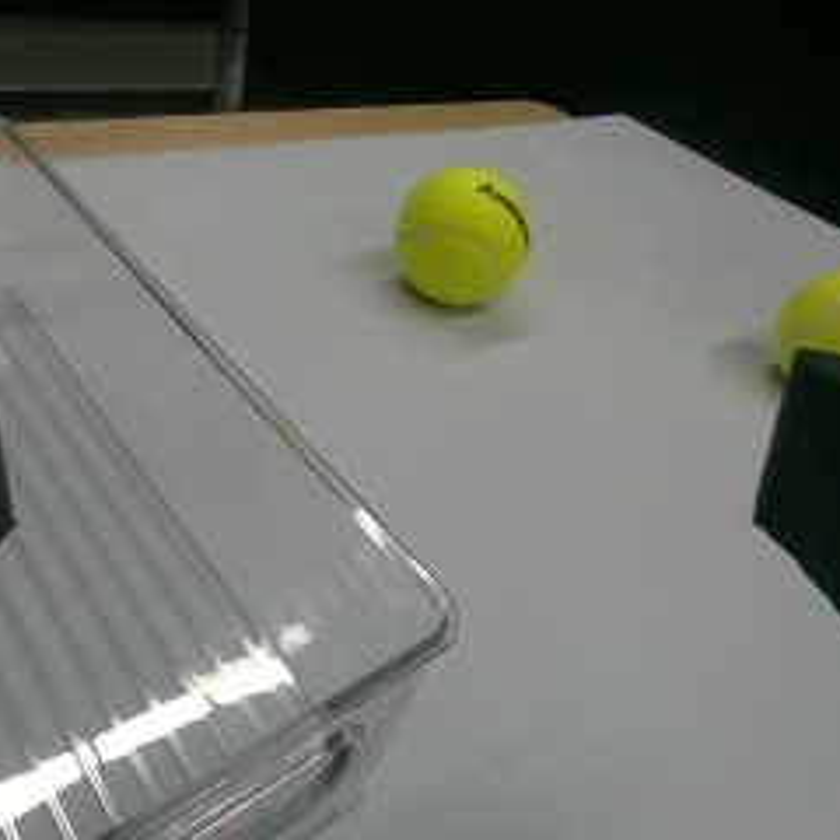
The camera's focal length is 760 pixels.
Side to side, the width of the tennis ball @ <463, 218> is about 6.3 centimetres.
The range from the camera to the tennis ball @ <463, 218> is 34.6 centimetres.
